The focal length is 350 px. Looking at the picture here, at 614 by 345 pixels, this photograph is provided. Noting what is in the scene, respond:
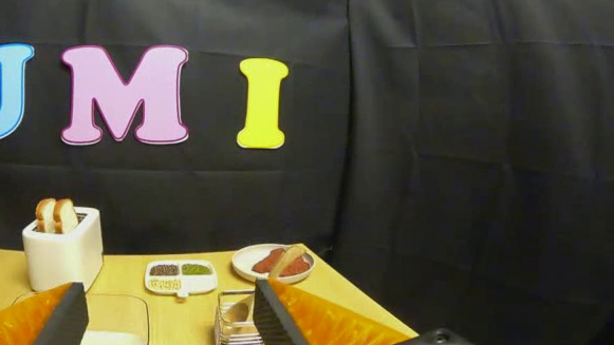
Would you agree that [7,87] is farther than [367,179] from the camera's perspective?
No

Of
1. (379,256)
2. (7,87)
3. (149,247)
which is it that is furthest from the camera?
(379,256)

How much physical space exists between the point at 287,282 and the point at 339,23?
3.577ft

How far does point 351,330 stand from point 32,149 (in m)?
0.916

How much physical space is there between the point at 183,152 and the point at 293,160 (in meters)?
0.392

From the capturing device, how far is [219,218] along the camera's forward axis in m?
1.031

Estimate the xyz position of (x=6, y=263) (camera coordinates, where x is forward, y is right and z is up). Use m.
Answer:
(0.554, -0.681, -0.289)

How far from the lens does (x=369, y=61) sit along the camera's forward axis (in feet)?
4.155

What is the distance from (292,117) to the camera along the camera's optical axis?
114.2 centimetres

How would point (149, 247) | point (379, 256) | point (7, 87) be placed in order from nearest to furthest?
point (7, 87), point (149, 247), point (379, 256)

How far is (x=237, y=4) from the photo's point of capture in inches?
38.46

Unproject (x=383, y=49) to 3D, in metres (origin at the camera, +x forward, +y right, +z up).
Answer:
(1.234, 0.333, 0.514)

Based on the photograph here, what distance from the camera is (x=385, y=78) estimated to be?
122.7cm

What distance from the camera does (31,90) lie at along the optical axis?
0.630 meters

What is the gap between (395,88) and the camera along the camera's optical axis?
1.199 metres

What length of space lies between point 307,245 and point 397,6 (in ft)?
3.607

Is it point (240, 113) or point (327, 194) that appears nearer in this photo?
point (240, 113)

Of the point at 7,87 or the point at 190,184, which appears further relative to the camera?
the point at 190,184

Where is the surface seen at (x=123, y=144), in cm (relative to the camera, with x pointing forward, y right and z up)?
(81.4, -49.2, 8.4)

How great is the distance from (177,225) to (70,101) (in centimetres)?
51.7

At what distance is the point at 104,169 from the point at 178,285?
1.394 ft

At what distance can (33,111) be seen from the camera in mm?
645

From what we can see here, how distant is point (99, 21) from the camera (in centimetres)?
71.3
